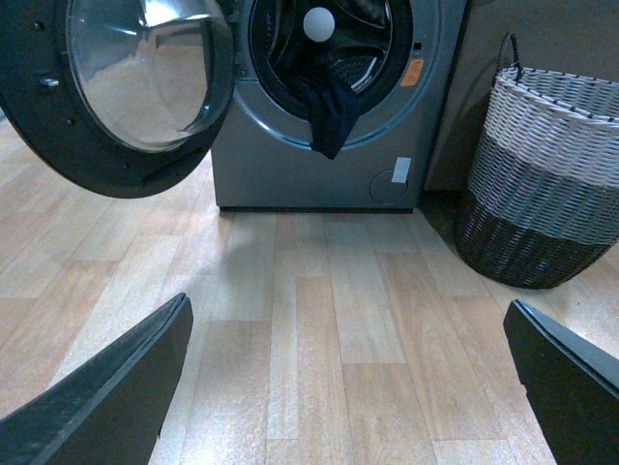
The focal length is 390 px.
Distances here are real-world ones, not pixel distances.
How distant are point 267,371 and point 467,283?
55.5 centimetres

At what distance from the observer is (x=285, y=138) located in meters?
1.011

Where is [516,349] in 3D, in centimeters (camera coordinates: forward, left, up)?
(9.6, -5.2, -2.8)

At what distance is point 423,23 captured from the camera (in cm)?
87.1

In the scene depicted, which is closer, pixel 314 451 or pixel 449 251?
pixel 314 451

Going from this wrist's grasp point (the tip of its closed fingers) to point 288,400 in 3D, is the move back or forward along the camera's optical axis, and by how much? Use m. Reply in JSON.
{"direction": "forward", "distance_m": 0.567}

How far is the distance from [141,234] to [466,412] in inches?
34.72

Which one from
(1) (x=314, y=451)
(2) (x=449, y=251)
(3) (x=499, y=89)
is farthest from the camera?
(2) (x=449, y=251)

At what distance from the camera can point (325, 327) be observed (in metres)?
0.817

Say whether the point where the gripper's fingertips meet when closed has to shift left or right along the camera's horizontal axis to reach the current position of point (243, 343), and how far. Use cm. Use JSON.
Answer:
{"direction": "left", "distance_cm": 14.1}

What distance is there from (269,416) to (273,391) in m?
0.047

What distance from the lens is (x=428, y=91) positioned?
0.969 metres

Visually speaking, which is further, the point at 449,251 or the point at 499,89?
the point at 449,251

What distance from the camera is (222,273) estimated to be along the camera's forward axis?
3.080 ft

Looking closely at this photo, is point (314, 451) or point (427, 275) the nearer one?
point (314, 451)

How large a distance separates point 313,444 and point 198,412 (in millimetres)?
198

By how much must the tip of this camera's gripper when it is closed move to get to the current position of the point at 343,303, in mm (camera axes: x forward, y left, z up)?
(780, -69, -130)

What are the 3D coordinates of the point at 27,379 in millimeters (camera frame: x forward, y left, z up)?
(670, 493, -247)

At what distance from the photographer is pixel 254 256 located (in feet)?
3.289

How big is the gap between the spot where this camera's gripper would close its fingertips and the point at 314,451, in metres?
0.586

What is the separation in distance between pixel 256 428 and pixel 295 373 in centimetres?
12.5

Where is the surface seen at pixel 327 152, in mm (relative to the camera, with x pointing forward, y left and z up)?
(1026, -48, 227)

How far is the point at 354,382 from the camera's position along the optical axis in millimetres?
709

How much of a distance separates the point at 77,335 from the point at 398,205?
90.2cm

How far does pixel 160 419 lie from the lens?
0.088m

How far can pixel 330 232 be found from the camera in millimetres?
1110

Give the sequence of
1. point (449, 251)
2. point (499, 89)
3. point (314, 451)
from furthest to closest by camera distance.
point (449, 251)
point (499, 89)
point (314, 451)
